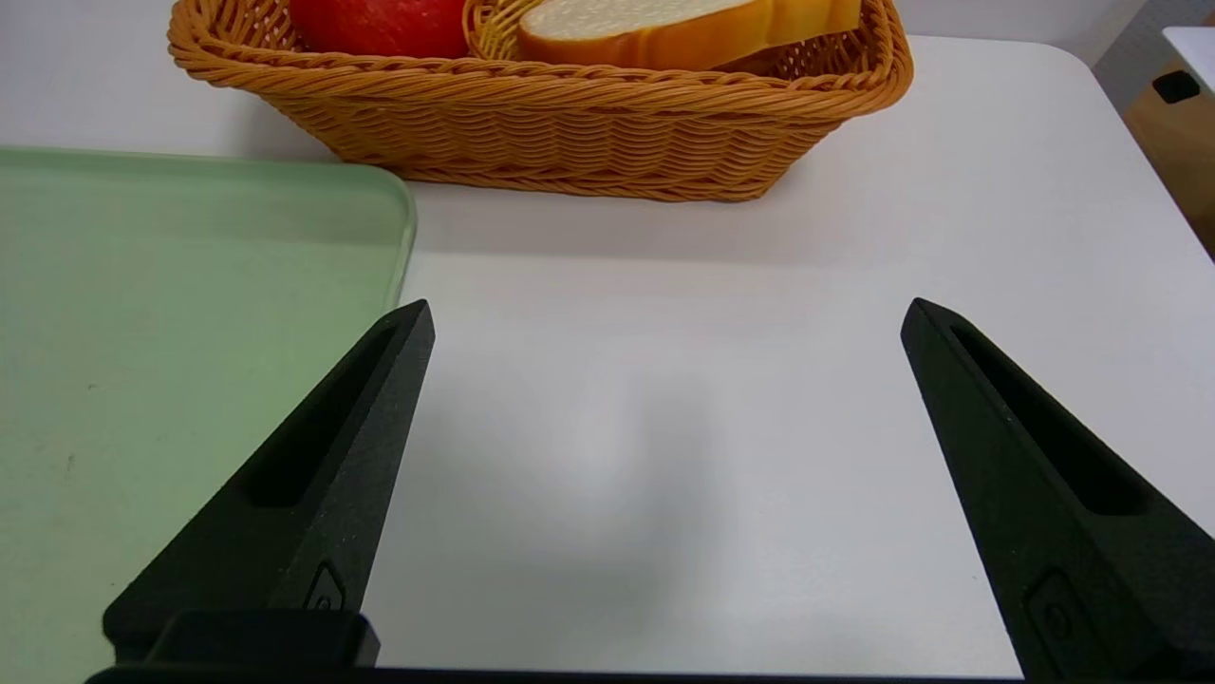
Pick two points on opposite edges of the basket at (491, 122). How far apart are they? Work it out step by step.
Real span: about 25.1 cm
Edges: (265, 100), (897, 100)
Span in pixels = 897 - 265 = 632 px
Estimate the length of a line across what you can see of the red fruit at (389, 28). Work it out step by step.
Real span: about 7.2 cm
Edges: (297, 28), (462, 28)
Span in pixels = 462 - 297 = 165 px
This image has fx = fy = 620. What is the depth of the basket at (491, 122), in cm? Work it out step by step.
Distance = focal length * real span / span in pixels = 620 * 25.1 / 632 = 24.6 cm
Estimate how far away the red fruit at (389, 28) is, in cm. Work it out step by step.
Distance = focal length * real span / span in pixels = 620 * 7.2 / 165 = 27.1 cm
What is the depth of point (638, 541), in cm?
22.6
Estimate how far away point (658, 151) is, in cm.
28.2
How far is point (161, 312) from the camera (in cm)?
26.8
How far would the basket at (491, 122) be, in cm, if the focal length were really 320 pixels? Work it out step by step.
Distance = focal length * real span / span in pixels = 320 * 25.1 / 632 = 12.7 cm
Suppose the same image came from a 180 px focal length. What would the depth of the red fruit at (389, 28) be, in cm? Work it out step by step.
Distance = focal length * real span / span in pixels = 180 * 7.2 / 165 = 7.9 cm
